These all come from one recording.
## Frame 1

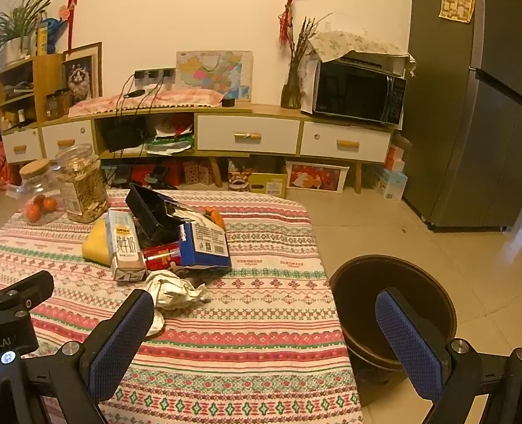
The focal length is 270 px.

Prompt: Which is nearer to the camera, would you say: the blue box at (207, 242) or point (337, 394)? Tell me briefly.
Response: Point (337, 394).

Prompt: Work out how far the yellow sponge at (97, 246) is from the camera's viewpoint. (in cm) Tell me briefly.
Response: 36 cm from the camera.

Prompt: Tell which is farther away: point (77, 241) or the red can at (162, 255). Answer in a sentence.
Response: That would be point (77, 241).

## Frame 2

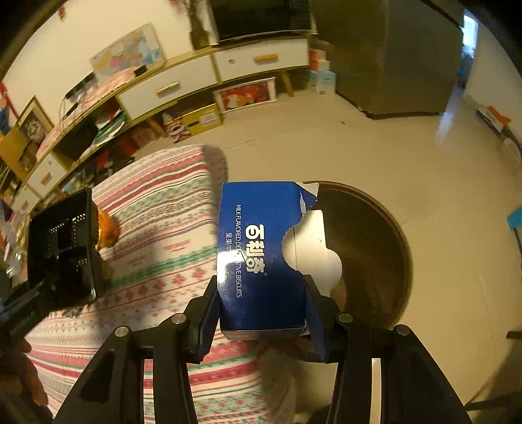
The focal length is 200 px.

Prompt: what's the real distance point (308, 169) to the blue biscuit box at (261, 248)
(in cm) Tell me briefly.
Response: approx 63 cm

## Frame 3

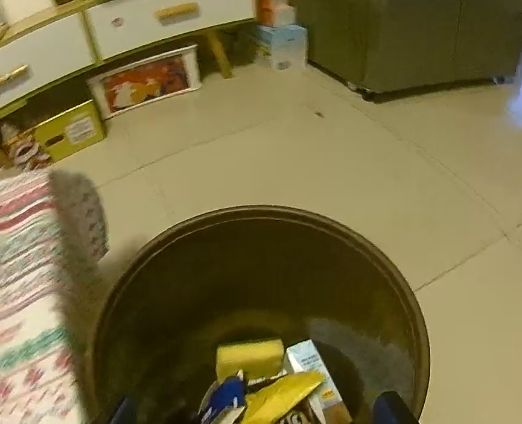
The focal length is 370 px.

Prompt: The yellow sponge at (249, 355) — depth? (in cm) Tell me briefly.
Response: Roughly 44 cm from the viewpoint.

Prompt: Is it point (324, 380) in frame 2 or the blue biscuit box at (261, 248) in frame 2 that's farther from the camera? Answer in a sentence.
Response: Point (324, 380) in frame 2 is further.

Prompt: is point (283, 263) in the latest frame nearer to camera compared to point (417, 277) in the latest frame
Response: yes

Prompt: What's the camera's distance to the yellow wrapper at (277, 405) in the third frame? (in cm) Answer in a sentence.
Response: I'd estimate 38 cm.

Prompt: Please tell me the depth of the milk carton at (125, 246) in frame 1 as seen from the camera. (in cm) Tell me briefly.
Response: Approximately 35 cm.

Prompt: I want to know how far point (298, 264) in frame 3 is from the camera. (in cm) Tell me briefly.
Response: 35 cm or so.

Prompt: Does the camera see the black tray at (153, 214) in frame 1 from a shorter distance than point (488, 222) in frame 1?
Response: yes

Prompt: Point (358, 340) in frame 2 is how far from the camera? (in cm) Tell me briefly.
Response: Approximately 6 cm.

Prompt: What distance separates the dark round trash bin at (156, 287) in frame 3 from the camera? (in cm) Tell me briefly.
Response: Maybe 32 cm.

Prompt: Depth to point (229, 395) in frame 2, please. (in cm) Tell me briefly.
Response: Estimated at 16 cm.

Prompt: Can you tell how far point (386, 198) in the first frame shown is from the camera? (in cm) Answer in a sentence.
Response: Its depth is about 135 cm.

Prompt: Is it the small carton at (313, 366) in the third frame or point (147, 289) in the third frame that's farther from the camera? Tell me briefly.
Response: Farther: the small carton at (313, 366) in the third frame

